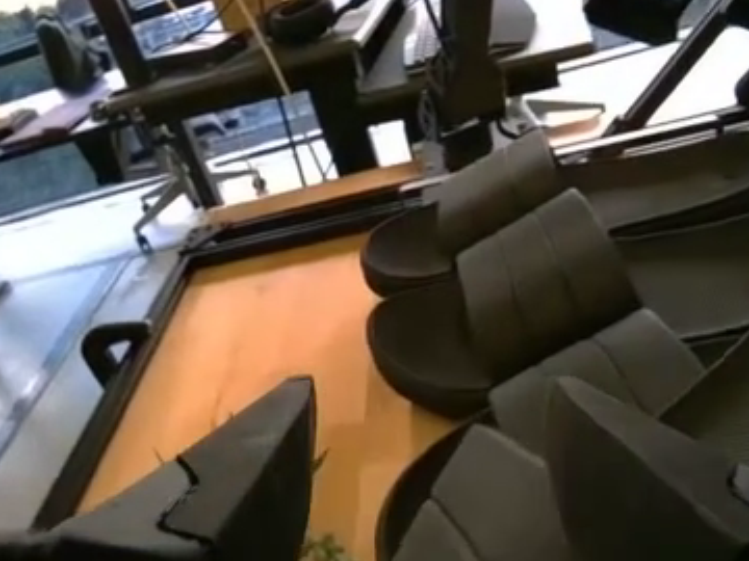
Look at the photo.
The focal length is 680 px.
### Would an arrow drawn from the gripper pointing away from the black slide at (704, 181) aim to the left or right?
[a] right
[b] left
b

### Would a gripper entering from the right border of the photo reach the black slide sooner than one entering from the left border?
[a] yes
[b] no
a

